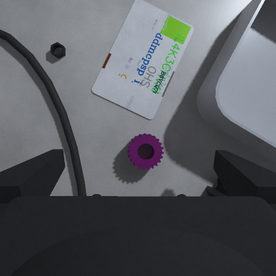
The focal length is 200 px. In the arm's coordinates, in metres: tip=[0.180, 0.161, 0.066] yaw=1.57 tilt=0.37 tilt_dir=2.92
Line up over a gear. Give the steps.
Gear: pixel (151, 157)
Spot straight below the gripper: (138, 156)
Error right in the picture ≈ 0.010 m
Error up in the picture ≈ -0.001 m
Picture right, in the arm's axes = (cos(yaw), sin(yaw)) = (cos(1.57), sin(1.57)) = (0.001, 1.000)
Picture up, in the arm's axes = (-sin(yaw), cos(yaw)) = (-1.000, 0.001)
Move = error right * picture right + error up * picture up = 0.010 * (0.001, 1.000) + (-0.001) * (-1.000, 0.001) = (0.001, 0.010) m
Target = tip + move = (0.180, 0.161) + (0.001, 0.010) = (0.181, 0.171) m
Distance to move = sqrt(0.001^2 + 0.010^2) = 0.010 m
Already lined up (within 0.02 m)? 0.010 < 0.02, so yes
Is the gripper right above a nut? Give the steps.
Nut: pixel (56, 46)
Spot straight below the gripper: (138, 156)
Error right in the picture ≈ -0.063 m
Error up in the picture ≈ 0.084 m
Picture right, in the arm's axes = (cos(yaw), sin(yaw)) = (cos(1.57), sin(1.57)) = (0.001, 1.000)
Picture up, in the arm's axes = (-sin(yaw), cos(yaw)) = (-1.000, 0.001)
Move = error right * picture right + error up * picture up = -0.063 * (0.001, 1.000) + 0.084 * (-1.000, 0.001) = (-0.084, -0.063) m
Target = tip + move = (0.180, 0.161) + (-0.084, -0.063) = (0.096, 0.098) m
Distance to move = sqrt((-0.084)^2 + (-0.063)^2) = 0.105 m
Lined up (within 0.02 m)? 0.105 >= 0.02, so no
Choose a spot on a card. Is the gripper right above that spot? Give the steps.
Card: pixel (143, 59)
Spot straight below the gripper: (138, 156)
Error right in the picture ≈ 0.004 m
Error up in the picture ≈ 0.077 m
Picture right, in the arm's axes = (cos(yaw), sin(yaw)) = (cos(1.57), sin(1.57)) = (0.001, 1.000)
Picture up, in the arm's axes = (-sin(yaw), cos(yaw)) = (-1.000, 0.001)
Move = error right * picture right + error up * picture up = 0.004 * (0.001, 1.000) + 0.077 * (-1.000, 0.001) = (-0.077, 0.004) m
Target = tip + move = (0.180, 0.161) + (-0.077, 0.004) = (0.103, 0.165) m
Distance to move = sqrt((-0.077)^2 + 0.004^2) = 0.077 m
Lined up (within 0.02 m)? 0.077 >= 0.02, so no
